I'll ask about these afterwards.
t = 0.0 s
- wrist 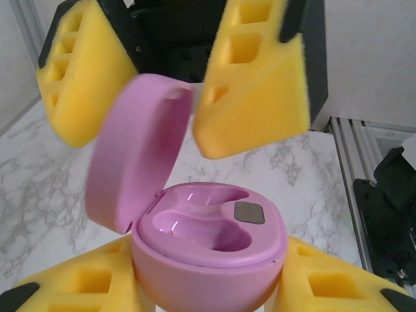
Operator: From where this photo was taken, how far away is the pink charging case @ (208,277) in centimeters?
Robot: 5.7
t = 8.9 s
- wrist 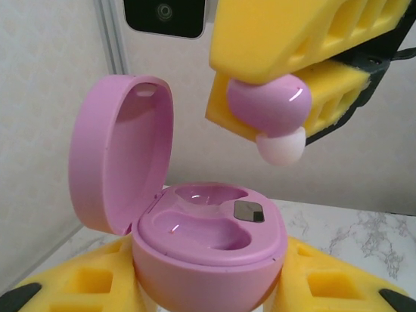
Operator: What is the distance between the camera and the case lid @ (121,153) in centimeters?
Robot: 8.3
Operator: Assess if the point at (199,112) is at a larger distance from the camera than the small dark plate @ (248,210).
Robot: Yep.
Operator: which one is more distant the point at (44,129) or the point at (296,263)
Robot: point at (44,129)
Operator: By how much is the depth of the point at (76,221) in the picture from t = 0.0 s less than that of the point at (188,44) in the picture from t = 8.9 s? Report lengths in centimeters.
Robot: 20.5
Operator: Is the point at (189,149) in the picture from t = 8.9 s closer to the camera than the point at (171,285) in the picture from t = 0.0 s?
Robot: Nope.
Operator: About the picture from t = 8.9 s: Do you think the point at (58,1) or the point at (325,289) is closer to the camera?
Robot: point at (325,289)
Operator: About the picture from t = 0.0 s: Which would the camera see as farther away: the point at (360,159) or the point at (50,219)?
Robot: point at (360,159)
